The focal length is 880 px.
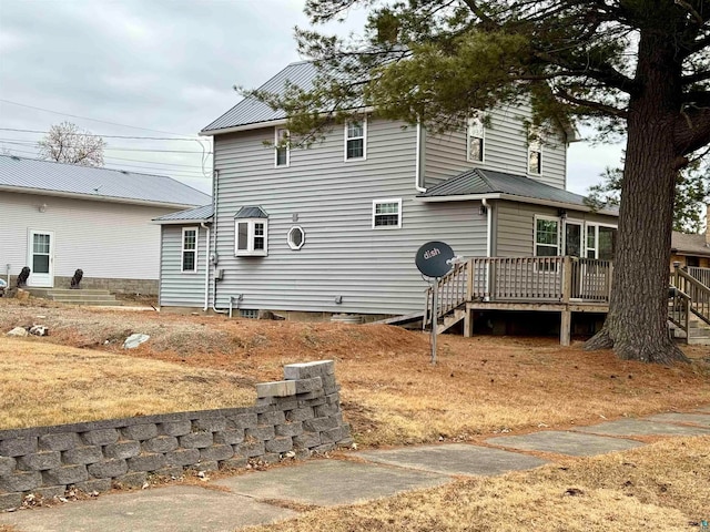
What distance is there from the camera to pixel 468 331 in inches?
746

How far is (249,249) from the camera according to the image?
24.4 metres

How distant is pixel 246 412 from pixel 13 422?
170 cm

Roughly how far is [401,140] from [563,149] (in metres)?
6.06

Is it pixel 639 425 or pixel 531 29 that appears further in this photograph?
pixel 531 29

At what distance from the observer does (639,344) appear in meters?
14.5

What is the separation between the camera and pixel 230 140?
25328 millimetres

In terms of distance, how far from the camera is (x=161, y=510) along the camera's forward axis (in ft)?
17.2

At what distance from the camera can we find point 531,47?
13.5m

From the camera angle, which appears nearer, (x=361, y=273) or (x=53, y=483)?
(x=53, y=483)

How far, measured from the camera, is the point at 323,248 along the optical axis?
2294 cm

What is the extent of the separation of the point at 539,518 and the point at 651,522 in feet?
2.19

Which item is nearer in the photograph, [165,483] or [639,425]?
[165,483]

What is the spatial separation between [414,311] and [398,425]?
41.8 ft

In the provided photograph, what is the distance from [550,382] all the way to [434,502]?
23.1ft

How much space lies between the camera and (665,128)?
47.5ft

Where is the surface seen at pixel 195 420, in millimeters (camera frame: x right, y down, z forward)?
(-1168, 1136, 6438)

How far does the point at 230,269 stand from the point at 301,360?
13.1 m

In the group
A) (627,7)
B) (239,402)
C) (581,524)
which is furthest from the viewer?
(627,7)

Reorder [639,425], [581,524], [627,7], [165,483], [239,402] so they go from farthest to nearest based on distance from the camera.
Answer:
[627,7]
[639,425]
[239,402]
[165,483]
[581,524]

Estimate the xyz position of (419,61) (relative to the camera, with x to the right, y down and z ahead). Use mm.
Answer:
(918, -2895, 12406)

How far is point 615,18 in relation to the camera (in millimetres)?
13750

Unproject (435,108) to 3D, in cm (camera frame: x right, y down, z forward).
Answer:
(125, -246, 1367)
